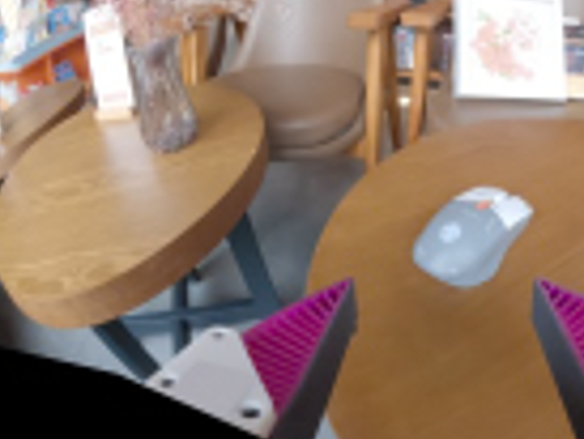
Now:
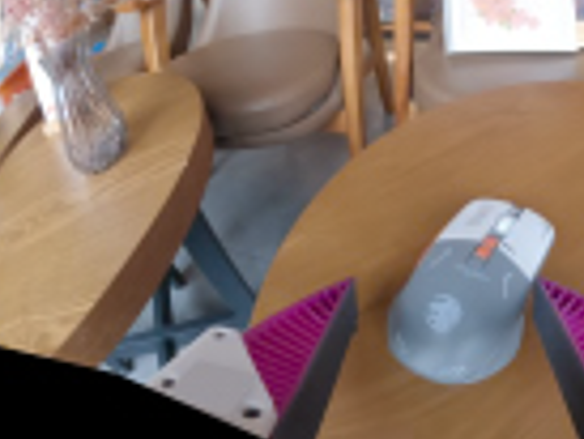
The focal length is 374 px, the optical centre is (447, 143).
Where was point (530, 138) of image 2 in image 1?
[514, 154]
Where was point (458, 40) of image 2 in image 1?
[464, 86]
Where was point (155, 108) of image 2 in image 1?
[216, 112]
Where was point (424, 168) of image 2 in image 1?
[437, 166]
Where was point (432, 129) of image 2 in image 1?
[444, 144]
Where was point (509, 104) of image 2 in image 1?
[500, 131]
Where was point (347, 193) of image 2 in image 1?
[384, 177]
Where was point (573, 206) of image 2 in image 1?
[539, 195]
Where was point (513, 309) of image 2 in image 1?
[492, 233]
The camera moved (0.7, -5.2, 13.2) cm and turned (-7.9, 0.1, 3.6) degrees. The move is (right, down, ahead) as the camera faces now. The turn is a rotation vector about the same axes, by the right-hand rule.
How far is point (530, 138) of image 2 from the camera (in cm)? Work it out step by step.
Same point in image 1: (514, 154)
Lens distortion: small
Without the rotation = (514, 154) rotated by (7.9, -0.1, -3.6) degrees = (513, 98)
Parallax in y = 98 - 138 = -40 px
Pixels from centre = 98 - 143 = -45 px
Depth = (focal length · move down - pixels from centre · move ahead) / parallax = (374 · (-5.2) - (-45) · 13.2) / (-40) = (-1944.8 - (-594)) / (-40) = -1350.8 / (-40) = 33.8 cm
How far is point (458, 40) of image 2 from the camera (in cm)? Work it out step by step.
Same point in image 1: (464, 86)
Lens distortion: small
Without the rotation = (464, 86) rotated by (7.9, -0.1, -3.6) degrees = (458, 31)
Parallax in y = 31 - 40 = -9 px, too small to triangulate
Depth by eye ≈ 68.5 cm
